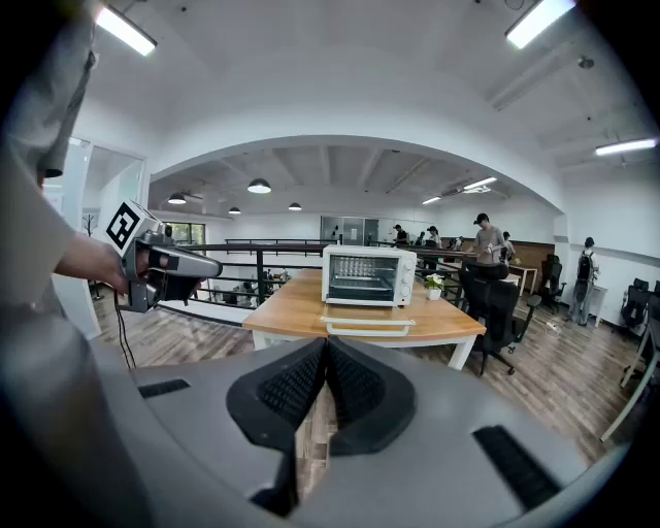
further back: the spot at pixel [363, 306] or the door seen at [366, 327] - the spot at pixel [363, 306]
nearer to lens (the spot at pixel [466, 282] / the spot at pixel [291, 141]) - the spot at pixel [466, 282]
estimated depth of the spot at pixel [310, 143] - 1508 millimetres
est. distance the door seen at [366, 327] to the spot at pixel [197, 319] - 2309 millimetres
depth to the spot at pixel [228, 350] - 1278 millimetres
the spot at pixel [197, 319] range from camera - 1658 millimetres
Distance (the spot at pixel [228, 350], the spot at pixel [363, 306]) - 1474 millimetres
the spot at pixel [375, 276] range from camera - 933 millimetres
